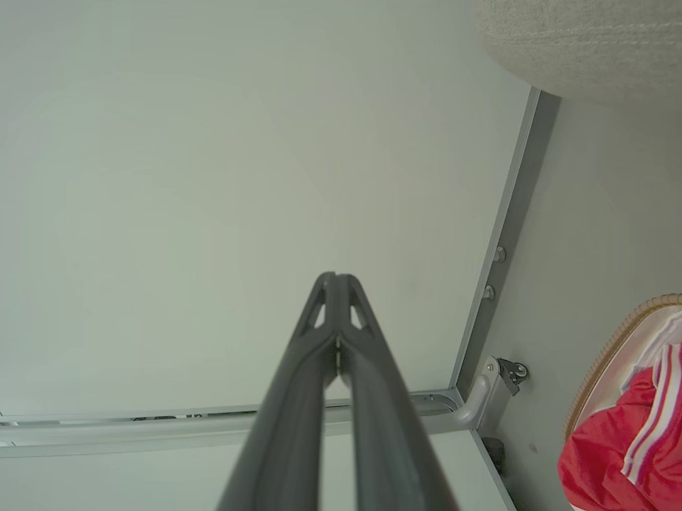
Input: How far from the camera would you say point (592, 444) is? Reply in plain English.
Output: It's roughly 0.395 metres from the lens.
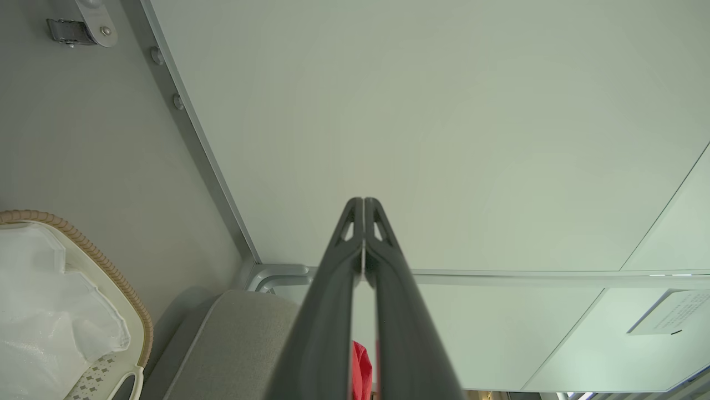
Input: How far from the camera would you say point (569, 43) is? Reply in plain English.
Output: It's roughly 0.444 metres from the lens.
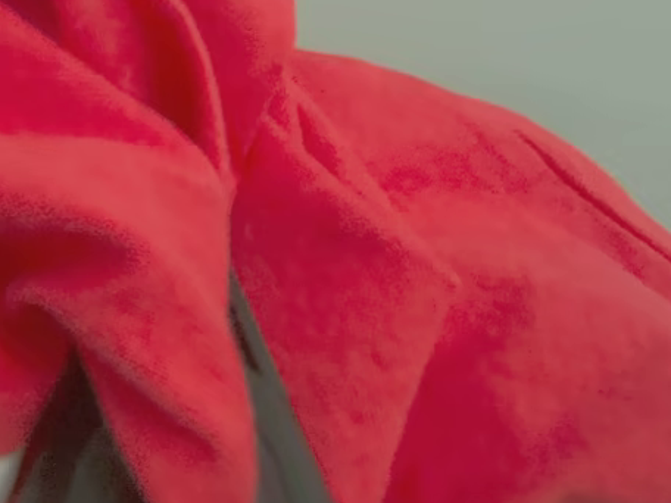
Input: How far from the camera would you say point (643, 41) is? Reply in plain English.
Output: It's roughly 0.773 metres from the lens.
